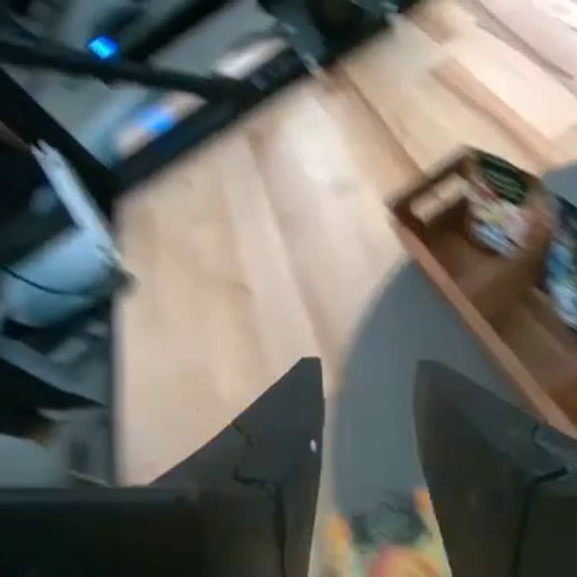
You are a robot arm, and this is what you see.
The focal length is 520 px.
What depth does the camera see the wooden tray near (489, 282) at?
[a] 89.1 cm [b] 52.0 cm [c] 30.3 cm [d] 152.9 cm
c
How much lateral travel brings the tool tip in line with the wooden tray near (489, 282)?
[a] 8.7 cm to the right [b] 8.7 cm to the left
a
